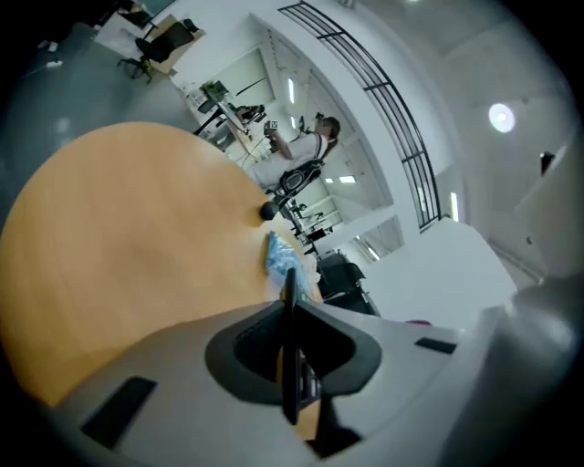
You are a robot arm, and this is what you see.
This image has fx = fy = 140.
Find how much deeper point (341, 150) is than point (248, 230) in this image.
1: 2.9 metres
2: 1.5 metres
1: 2.9 metres
How far does the camera sit from point (403, 251)?
1: 0.4 metres
2: 2.3 metres
3: 1.3 metres
4: 0.8 metres
2: 2.3 metres
If I drew a straight line from point (213, 188) to point (341, 150), how long would it be?
1: 2.4 metres
2: 4.0 metres
2: 4.0 metres
Of point (403, 225) and point (278, 284), which one is farther from the camera?
1: point (403, 225)
2: point (278, 284)
1: point (403, 225)
